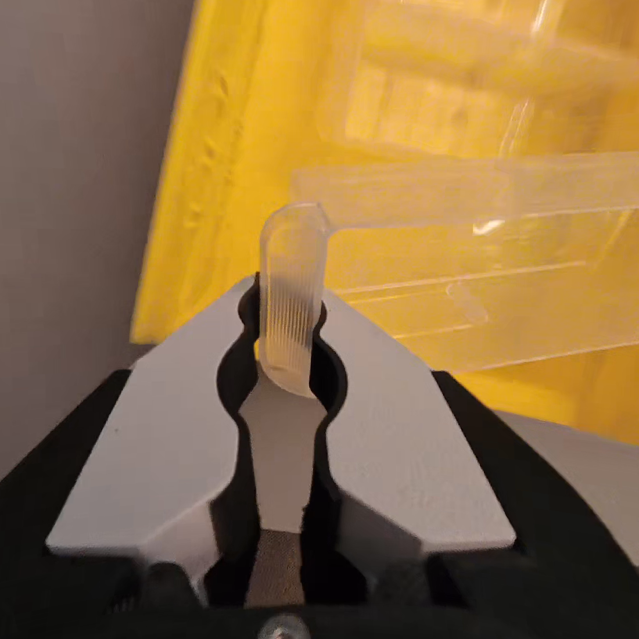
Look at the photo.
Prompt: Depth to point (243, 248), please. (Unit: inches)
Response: 9.7 inches

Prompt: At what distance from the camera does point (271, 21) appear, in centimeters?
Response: 22.3 centimeters

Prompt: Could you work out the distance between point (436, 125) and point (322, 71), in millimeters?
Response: 64 millimeters

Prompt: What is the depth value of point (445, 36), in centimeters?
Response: 23.5 centimeters

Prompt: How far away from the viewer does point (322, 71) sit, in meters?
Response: 0.233 meters

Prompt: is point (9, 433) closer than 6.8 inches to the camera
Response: no

